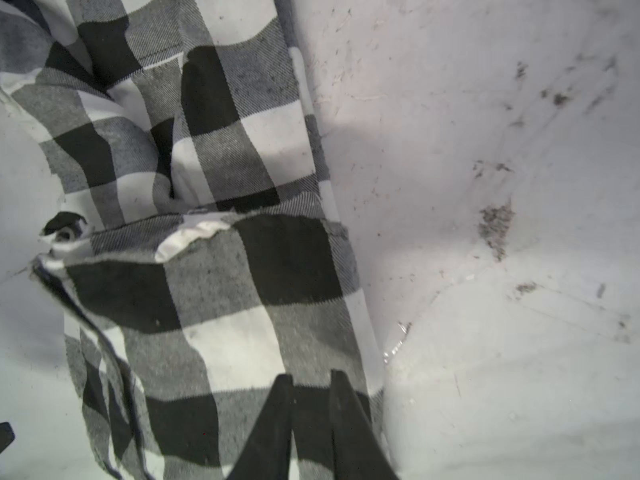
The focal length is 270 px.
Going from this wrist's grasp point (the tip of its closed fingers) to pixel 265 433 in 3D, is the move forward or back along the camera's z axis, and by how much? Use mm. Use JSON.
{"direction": "back", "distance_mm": 28}

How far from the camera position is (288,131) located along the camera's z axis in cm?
14.9

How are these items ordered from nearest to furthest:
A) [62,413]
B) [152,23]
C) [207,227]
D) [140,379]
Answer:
[207,227], [140,379], [152,23], [62,413]

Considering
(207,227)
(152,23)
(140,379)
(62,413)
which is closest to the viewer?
(207,227)

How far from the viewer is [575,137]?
13.1 centimetres

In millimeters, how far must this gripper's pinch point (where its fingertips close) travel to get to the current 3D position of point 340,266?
46

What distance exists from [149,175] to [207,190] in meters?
0.04

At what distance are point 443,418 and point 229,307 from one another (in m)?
0.14

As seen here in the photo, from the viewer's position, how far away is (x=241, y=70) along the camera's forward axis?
0.15 metres

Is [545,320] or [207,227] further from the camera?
[545,320]

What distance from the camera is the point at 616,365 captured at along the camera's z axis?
14.1 centimetres

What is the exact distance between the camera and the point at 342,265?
119 millimetres

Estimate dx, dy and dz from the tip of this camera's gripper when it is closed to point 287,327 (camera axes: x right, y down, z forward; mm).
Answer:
(-10, -10, 31)

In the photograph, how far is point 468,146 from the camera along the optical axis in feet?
0.47

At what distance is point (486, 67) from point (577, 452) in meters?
0.19

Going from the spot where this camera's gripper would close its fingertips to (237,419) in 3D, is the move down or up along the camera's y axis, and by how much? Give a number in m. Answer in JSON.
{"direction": "down", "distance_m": 0.037}

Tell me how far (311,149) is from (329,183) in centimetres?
2.1

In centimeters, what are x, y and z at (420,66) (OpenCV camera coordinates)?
(5.2, -8.5, 14.2)

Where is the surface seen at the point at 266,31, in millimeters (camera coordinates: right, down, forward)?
(-31, -111, 149)

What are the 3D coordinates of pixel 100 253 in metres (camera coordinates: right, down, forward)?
(-0.099, 0.005, 0.117)

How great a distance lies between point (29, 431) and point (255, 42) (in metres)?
0.42

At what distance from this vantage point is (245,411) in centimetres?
13.6

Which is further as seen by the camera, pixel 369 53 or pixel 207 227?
pixel 369 53

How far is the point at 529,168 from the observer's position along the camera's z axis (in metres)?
0.14

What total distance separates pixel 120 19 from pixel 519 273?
27.9cm

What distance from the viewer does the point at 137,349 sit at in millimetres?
133

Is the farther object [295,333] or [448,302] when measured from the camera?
[448,302]
